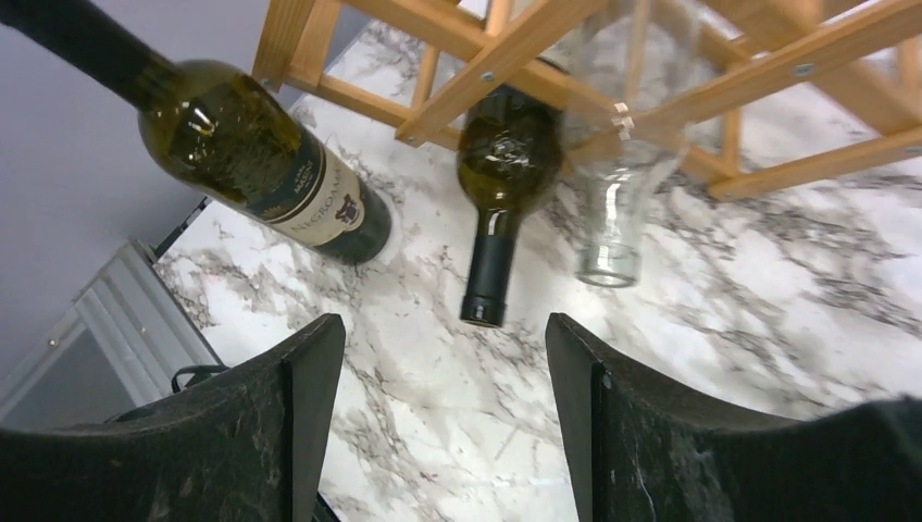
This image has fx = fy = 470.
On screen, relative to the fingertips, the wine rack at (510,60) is higher.
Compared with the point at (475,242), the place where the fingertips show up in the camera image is lower.
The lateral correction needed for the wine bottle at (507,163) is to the right.
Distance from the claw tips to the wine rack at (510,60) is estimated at 16 cm.
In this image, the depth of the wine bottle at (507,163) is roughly 30 cm.
